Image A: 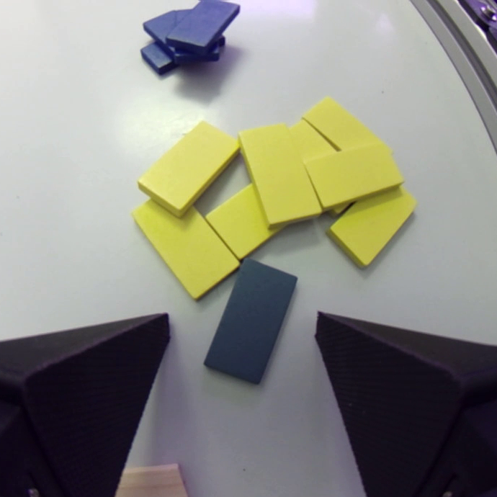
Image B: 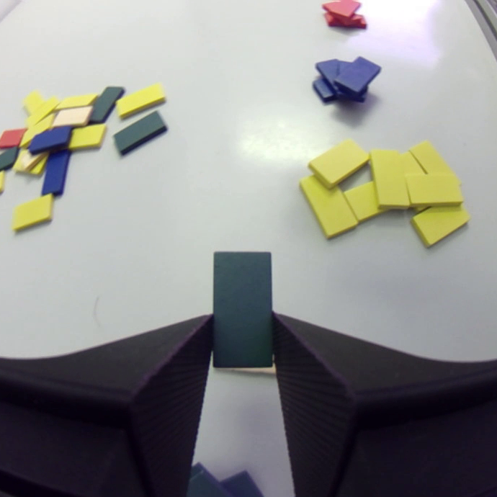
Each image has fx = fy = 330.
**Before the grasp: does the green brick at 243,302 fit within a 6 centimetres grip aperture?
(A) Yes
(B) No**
(A)

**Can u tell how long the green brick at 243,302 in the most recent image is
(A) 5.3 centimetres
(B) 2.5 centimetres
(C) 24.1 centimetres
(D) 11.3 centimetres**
(A)

